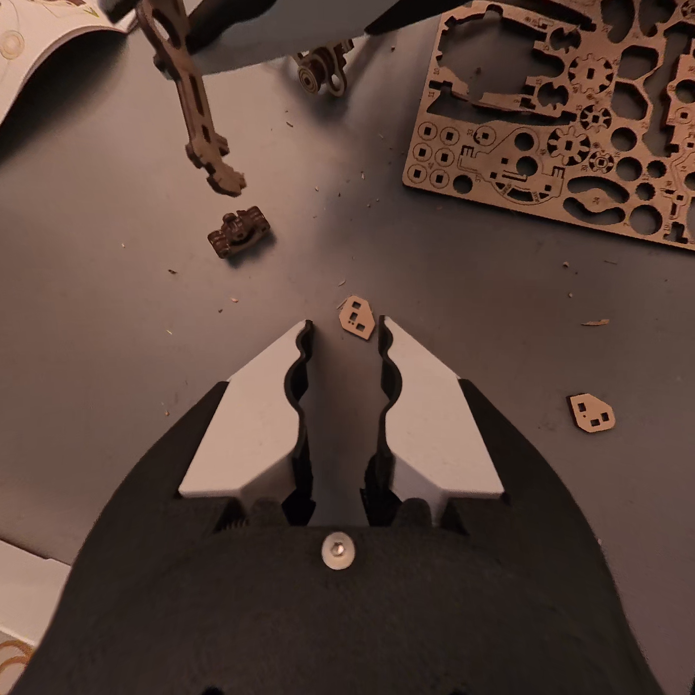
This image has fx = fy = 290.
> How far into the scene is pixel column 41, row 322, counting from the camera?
about 16.1 cm
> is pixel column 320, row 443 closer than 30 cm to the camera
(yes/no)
yes
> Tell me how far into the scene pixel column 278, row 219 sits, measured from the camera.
about 16.2 cm
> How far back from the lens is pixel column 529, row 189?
about 15.4 cm
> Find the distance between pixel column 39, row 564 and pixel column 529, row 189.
about 31.6 cm
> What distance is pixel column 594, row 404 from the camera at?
about 14.6 cm
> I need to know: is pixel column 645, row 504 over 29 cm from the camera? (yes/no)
no
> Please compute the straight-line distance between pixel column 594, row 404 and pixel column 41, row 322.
about 29.7 cm
